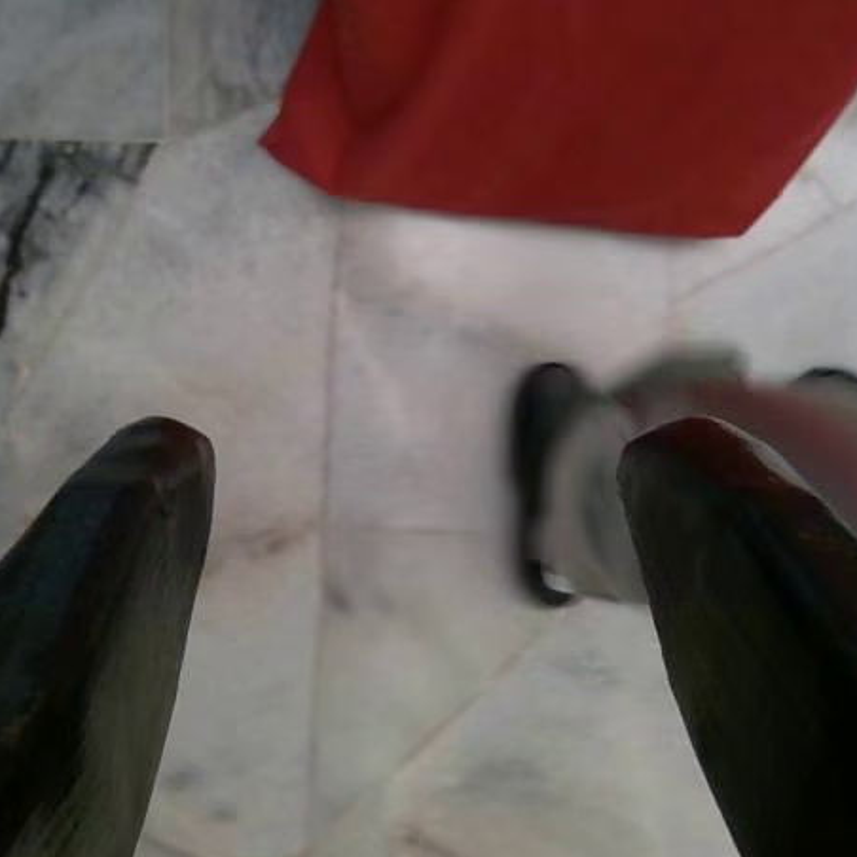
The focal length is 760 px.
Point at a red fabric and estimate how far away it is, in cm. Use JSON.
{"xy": [651, 93], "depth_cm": 41.1}
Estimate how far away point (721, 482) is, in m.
0.079
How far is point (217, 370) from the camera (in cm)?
63.3
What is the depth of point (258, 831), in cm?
69.3
